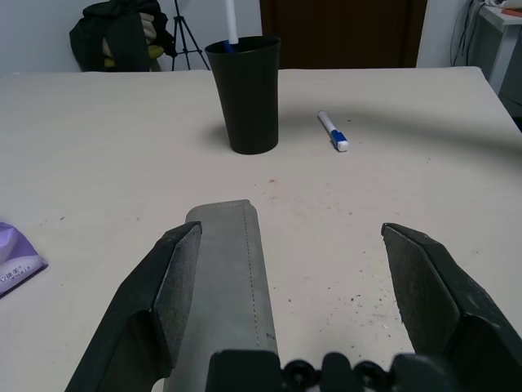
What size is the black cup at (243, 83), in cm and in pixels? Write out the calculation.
Real size ≈ 13.1 cm
Edge pixels: (243, 37), (243, 153)
Apparent size = 153 − 37 = 116 px
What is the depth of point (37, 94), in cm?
71.3
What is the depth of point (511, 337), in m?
0.065
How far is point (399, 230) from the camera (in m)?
0.107
